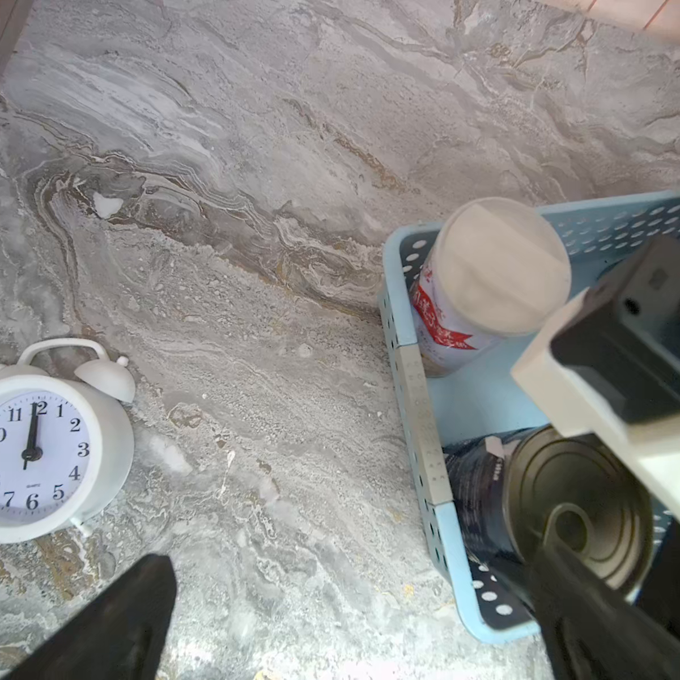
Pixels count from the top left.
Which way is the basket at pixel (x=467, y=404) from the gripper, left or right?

Right.

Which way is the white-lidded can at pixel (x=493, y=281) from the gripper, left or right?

Right.

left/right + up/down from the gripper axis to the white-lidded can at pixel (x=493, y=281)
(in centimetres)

6.4 cm to the right and 3.3 cm up.

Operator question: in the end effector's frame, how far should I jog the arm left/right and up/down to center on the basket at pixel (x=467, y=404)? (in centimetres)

8.5 cm to the right and 7.9 cm down.

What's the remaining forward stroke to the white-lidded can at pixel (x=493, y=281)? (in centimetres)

Roughly 10.6 cm.

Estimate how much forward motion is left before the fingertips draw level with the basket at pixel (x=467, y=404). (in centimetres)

Roughly 17.5 cm.

